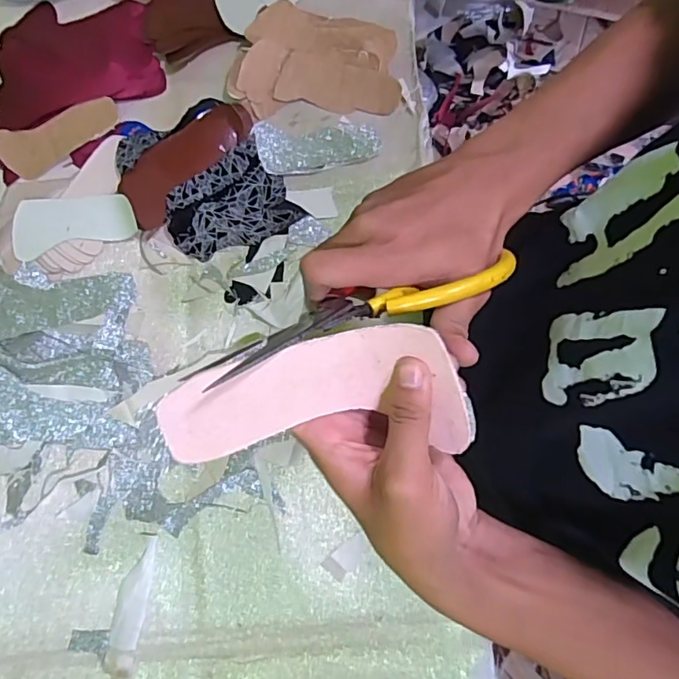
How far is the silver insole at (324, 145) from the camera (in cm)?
71.4
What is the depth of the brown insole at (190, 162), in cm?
69.2
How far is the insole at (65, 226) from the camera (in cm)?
67.8
